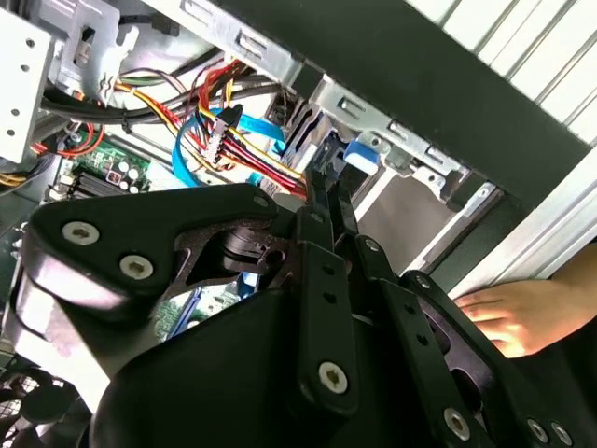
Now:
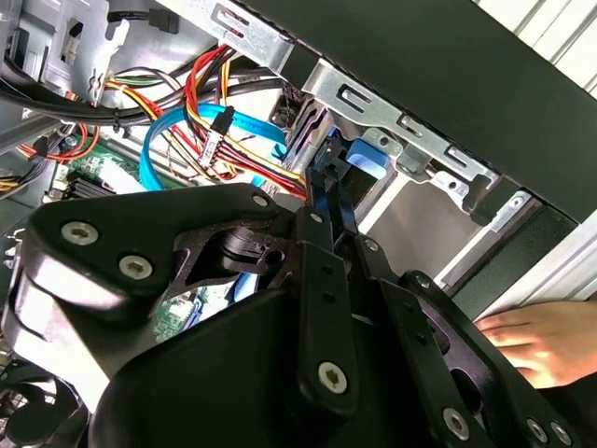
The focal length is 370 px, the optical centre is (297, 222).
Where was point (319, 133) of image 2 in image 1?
[318, 134]
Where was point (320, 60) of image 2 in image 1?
[324, 76]
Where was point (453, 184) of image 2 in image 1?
[432, 177]
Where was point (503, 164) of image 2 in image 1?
[473, 161]
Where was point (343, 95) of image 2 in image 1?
[343, 105]
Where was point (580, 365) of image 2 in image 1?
[543, 336]
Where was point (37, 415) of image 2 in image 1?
[48, 396]
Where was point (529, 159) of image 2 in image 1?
[493, 157]
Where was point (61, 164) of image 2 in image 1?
[66, 159]
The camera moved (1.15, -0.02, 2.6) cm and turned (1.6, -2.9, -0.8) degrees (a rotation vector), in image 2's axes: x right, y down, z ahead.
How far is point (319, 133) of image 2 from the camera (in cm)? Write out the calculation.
Same point in image 1: (318, 134)
Lens distortion: small
Without the rotation = (318, 134) rotated by (-1.6, 2.9, 0.8) degrees = (338, 145)
Disparity in x = 338 - 319 = 19 px
Pixels from centre = 338 - 297 = 41 px
Depth = (focal length · move right - pixels from centre · move ahead) / disparity = (370 · 1.15 - 41 · 2.6) / 19 = (425.5 - 106.6) / 19 = 318.9 / 19 = 16.8 cm
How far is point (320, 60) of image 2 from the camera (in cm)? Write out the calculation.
Same point in image 1: (324, 76)
Lens distortion: small
Without the rotation = (324, 76) rotated by (-1.6, 2.9, 0.8) degrees = (344, 88)
Disparity in y = 88 - 60 = 28 px
Pixels from centre = 88 - 222 = -134 px
Depth = (focal length · move down - pixels from centre · move ahead) / disparity = (370 · (-0.02) - (-134) · 2.6) / 28 = (-7.4 - (-348.4)) / 28 = 341 / 28 = 12.2 cm
